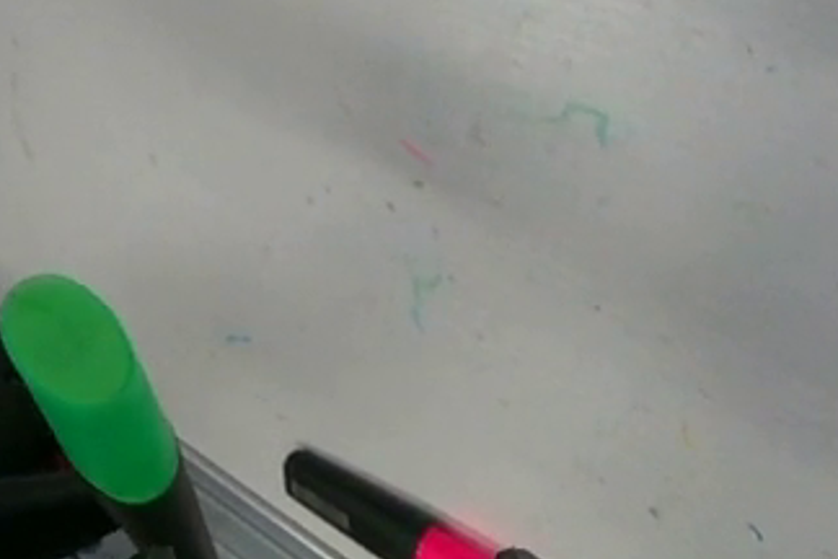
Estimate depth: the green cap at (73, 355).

approximately 140 millimetres

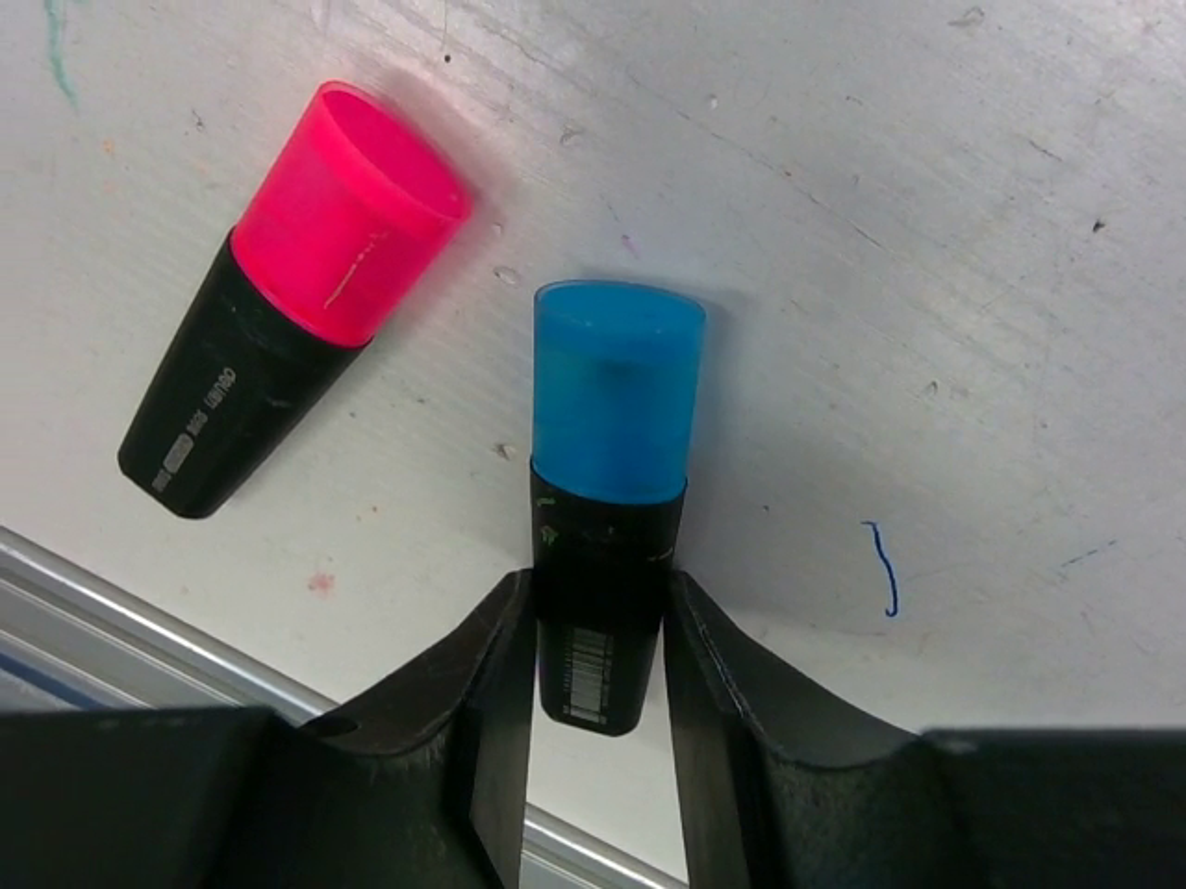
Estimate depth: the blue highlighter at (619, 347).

approximately 105 millimetres

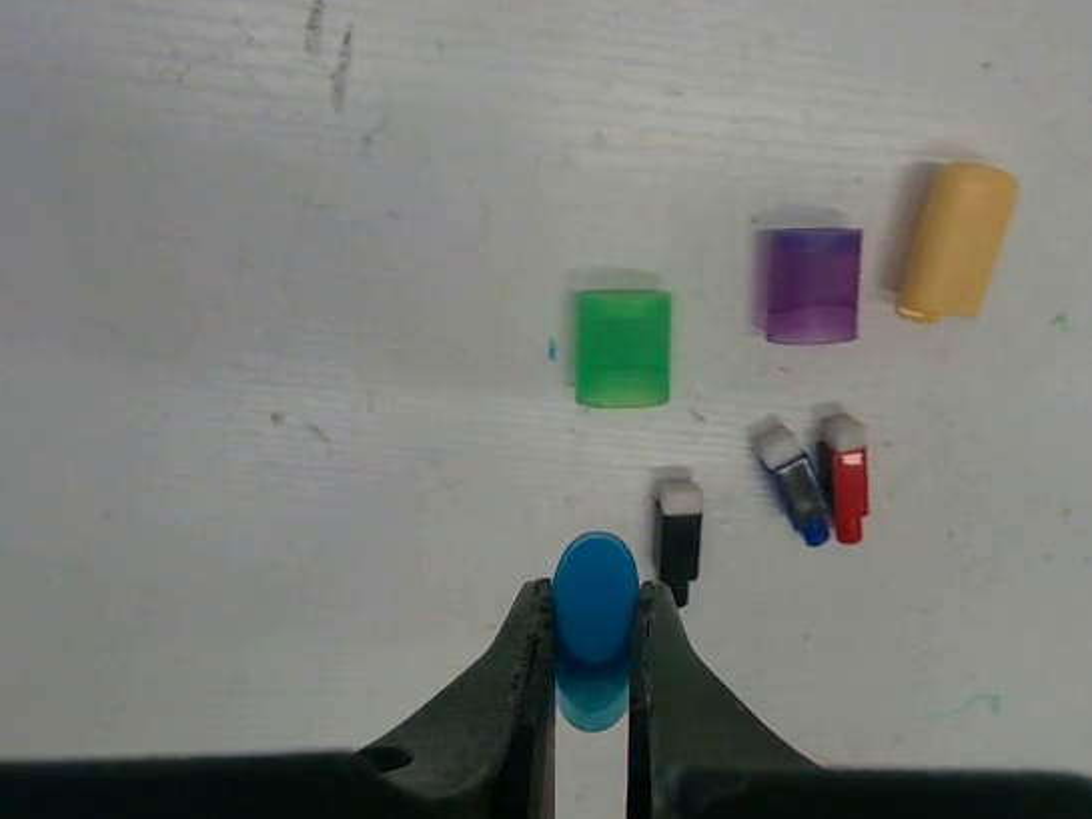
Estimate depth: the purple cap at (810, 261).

approximately 210 millimetres

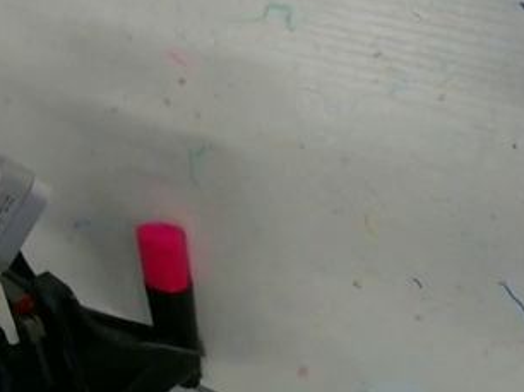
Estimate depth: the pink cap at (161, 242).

approximately 352 millimetres

